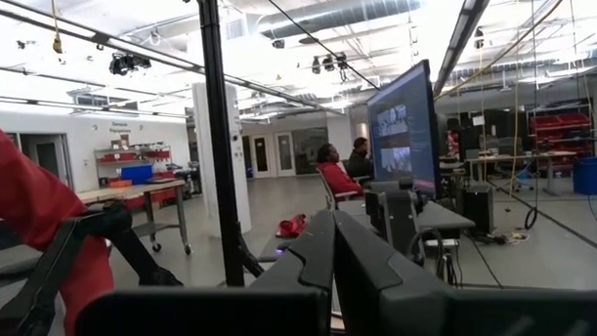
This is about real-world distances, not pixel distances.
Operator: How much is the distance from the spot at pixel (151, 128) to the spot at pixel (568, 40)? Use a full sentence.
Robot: A string stretched from the spot at pixel (151, 128) to the spot at pixel (568, 40) would measure 6.51m.
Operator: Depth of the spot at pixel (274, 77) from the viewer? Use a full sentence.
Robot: From the viewpoint of this photo, the spot at pixel (274, 77) is 5.12m away.
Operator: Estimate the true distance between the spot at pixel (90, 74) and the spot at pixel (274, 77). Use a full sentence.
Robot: The straight-line distance between the spot at pixel (90, 74) and the spot at pixel (274, 77) is 2.79m.
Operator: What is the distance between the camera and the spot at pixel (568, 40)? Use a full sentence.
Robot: In this image, the depth of the spot at pixel (568, 40) is roughly 4.42m.
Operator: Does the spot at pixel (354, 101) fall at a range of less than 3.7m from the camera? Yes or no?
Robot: No.
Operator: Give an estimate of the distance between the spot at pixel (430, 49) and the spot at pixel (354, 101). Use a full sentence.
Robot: Taking depth into account, the spot at pixel (430, 49) and the spot at pixel (354, 101) are 1.35m apart.
